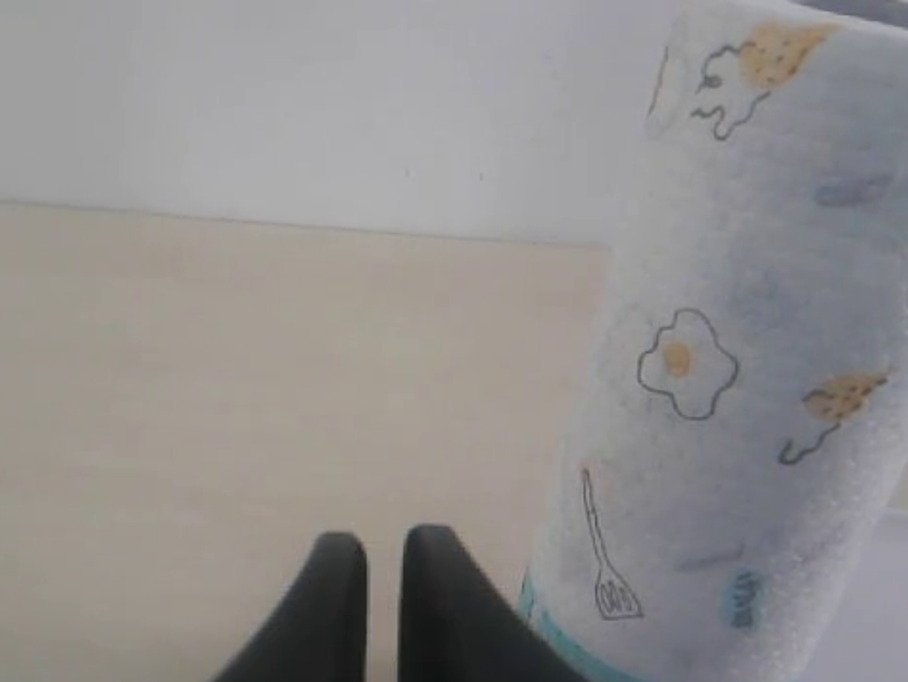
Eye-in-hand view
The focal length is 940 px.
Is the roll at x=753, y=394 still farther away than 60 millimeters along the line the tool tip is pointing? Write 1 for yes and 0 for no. 1
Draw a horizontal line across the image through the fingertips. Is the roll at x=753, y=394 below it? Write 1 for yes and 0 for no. 0.
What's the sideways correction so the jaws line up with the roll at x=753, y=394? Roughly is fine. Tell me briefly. 77 millimeters to the right, approximately.
